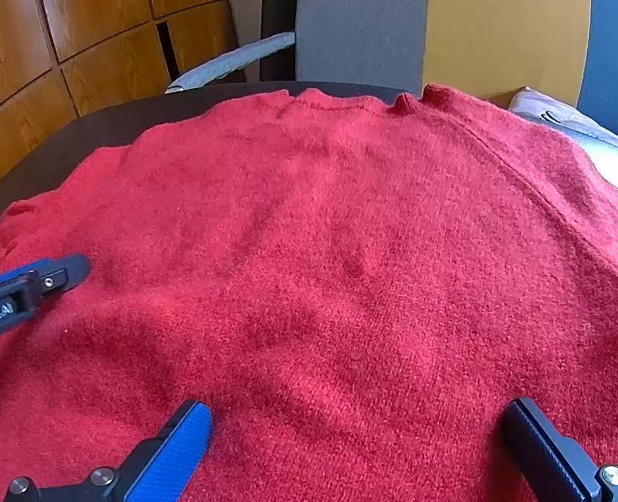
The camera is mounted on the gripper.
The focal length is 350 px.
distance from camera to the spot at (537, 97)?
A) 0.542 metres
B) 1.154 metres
A) 0.542 metres
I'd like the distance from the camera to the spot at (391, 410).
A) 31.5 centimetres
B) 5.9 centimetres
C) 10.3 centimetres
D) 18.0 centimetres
C) 10.3 centimetres
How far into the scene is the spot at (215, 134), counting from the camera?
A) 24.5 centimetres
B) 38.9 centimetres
A) 24.5 centimetres
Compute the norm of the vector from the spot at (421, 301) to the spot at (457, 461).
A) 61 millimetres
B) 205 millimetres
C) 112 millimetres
A) 61 millimetres
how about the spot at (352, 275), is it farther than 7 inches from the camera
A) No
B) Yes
A) No
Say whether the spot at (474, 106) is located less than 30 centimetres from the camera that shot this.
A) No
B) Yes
B) Yes
